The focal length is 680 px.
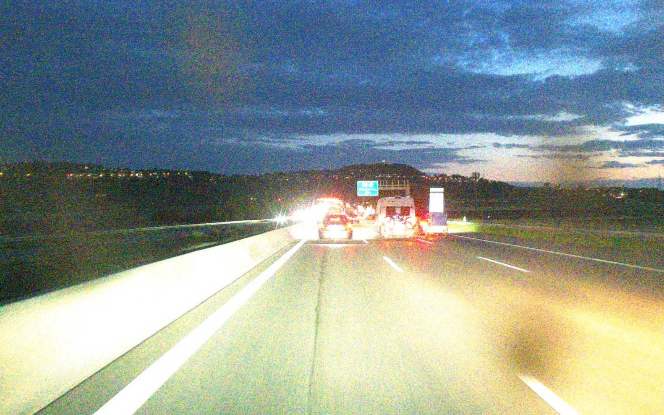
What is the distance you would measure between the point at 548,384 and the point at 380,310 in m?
4.74

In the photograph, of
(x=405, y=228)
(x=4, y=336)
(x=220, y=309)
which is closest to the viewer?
(x=4, y=336)

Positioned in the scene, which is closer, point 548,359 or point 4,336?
point 4,336

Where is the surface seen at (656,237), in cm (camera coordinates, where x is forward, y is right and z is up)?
(2846, 1380, -122)

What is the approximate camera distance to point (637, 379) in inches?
247

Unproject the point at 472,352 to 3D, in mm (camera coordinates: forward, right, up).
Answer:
(7510, 1570, -1545)

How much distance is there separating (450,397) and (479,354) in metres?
1.72

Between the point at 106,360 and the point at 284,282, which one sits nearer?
the point at 106,360

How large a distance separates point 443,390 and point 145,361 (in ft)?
10.2

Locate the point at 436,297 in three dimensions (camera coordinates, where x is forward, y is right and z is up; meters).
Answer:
(12.49, 1.93, -1.58)

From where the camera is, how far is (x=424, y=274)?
676 inches

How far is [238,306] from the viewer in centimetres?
1114

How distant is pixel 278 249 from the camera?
27760 mm

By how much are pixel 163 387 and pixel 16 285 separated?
7.26ft

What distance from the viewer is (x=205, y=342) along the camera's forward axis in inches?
317

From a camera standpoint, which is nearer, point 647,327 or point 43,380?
point 43,380

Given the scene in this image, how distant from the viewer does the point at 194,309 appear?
35.2 ft

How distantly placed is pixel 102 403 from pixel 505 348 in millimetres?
4437

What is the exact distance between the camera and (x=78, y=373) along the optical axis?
19.8 ft

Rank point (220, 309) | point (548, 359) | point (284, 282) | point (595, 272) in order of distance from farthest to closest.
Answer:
point (595, 272) > point (284, 282) > point (220, 309) > point (548, 359)

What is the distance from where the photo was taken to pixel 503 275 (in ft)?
55.1

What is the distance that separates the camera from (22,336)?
17.7ft

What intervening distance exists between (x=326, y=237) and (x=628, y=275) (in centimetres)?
1827
